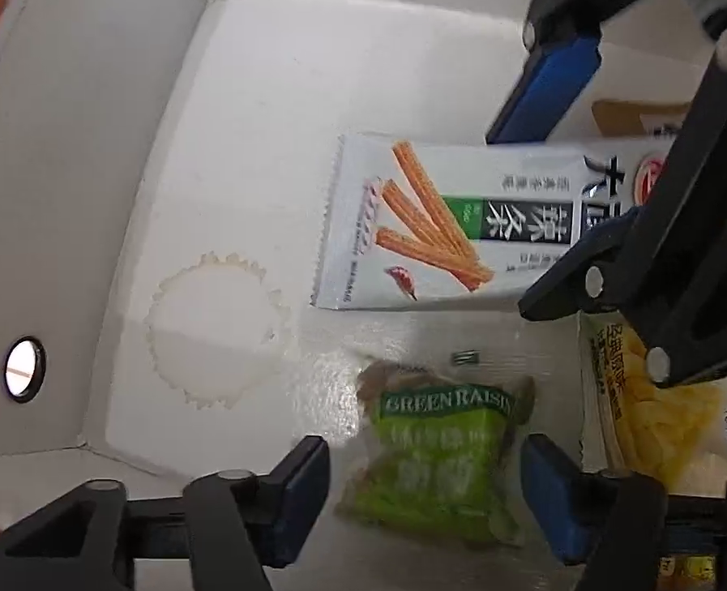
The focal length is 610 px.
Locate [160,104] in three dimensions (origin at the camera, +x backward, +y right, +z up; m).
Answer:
(-0.223, -0.082, 0.075)

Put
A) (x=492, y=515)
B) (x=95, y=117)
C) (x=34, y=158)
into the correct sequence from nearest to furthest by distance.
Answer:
(x=492, y=515)
(x=34, y=158)
(x=95, y=117)

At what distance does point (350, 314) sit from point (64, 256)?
102 millimetres

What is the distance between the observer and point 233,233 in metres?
0.198

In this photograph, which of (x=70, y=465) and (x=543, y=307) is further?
(x=70, y=465)

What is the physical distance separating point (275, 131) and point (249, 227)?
35 mm

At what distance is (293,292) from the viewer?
192 millimetres

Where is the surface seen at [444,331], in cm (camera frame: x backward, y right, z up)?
(-18.2, 2.4, -1.1)

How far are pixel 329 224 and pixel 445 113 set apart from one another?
0.053 metres

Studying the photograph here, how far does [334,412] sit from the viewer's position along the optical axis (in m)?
0.184

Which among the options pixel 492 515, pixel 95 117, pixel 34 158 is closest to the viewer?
pixel 492 515

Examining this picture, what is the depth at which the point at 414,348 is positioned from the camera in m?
0.182

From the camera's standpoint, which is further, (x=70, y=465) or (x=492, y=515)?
(x=70, y=465)

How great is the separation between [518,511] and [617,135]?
0.128m

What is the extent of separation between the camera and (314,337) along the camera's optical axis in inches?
7.42

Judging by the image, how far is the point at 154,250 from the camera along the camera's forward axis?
20.2cm

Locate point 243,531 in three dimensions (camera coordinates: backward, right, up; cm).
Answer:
(-8.4, -1.8, -3.5)

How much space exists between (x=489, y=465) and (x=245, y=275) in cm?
9.8

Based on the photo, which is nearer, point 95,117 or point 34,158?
point 34,158

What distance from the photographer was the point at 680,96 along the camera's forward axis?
186 millimetres

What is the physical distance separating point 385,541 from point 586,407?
7.0 centimetres

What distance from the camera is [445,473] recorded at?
150mm

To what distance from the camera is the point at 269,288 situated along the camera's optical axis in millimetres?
193
